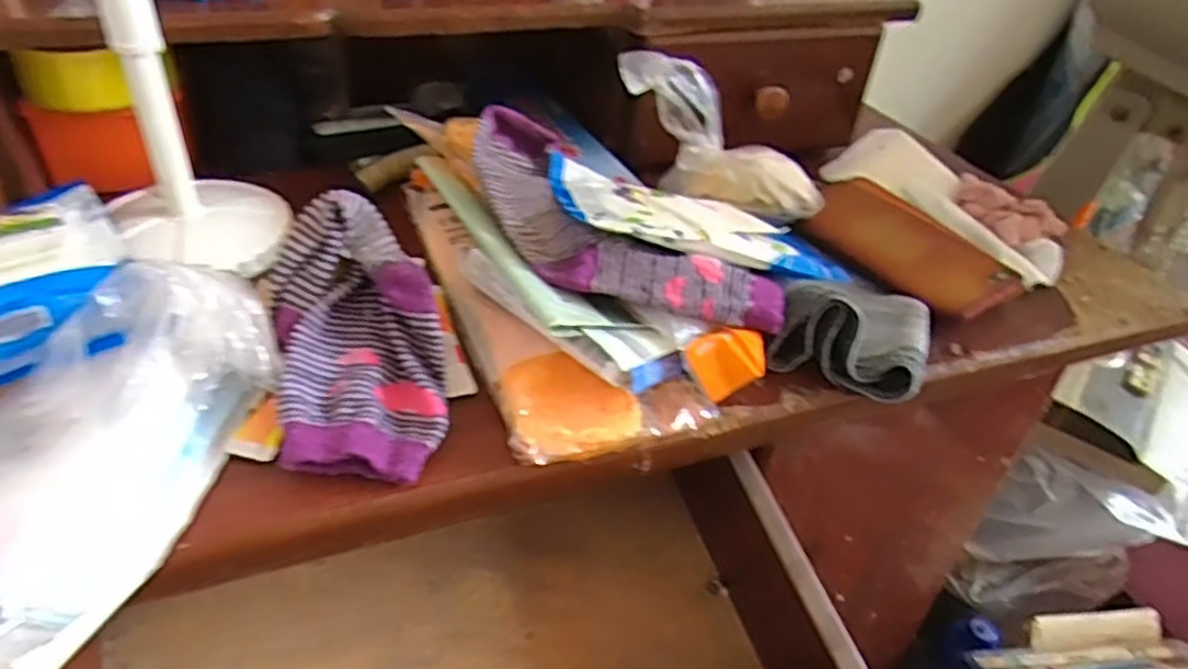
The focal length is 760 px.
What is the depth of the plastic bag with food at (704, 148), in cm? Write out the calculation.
Edges: (620, 53), (790, 223)
Real span ≈ 16.4 cm
Span in the image = √((790 - 620)² + (223 - 53)²) = 240 px
Distance = focal length × real span / span in the image = 760 × 16.4 / 240 = 51.9 cm
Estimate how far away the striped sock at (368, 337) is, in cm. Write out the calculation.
Edges: (348, 189), (367, 476)
Real span ≈ 13.6 cm
Span in the image = √((367 - 348)² + (476 - 189)²) = 288 px
Distance = focal length × real span / span in the image = 760 × 13.6 / 288 = 35.9 cm
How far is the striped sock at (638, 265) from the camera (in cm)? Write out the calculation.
Edges: (476, 129), (777, 333)
Real span ≈ 20.7 cm
Span in the image = √((777 - 476)² + (333 - 129)²) = 364 px
Distance = focal length × real span / span in the image = 760 × 20.7 / 364 = 43.2 cm
